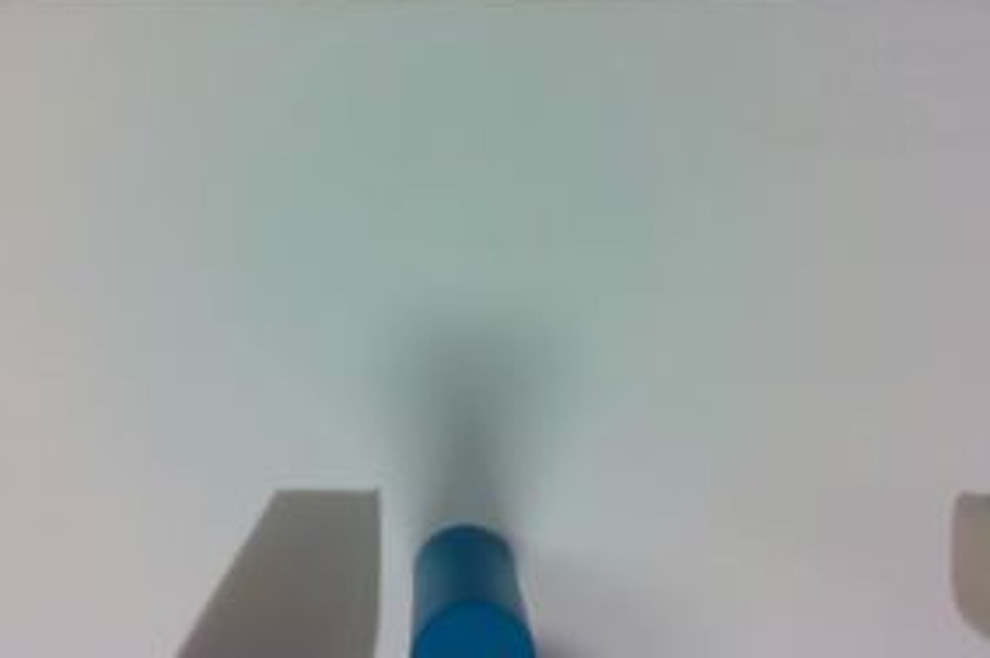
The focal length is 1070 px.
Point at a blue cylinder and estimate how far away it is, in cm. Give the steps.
Position in the image: (470, 614)
Endpoints: (418, 591), (519, 591)
Size in pixels = 519 - 418 = 101 px
True size ~ 2.4 cm
Distance = focal length * true size / size in pixels = 1070 * 2.4 / 101 = 25.4 cm
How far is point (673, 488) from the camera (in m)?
0.299
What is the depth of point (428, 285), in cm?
29.9
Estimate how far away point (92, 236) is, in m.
0.298
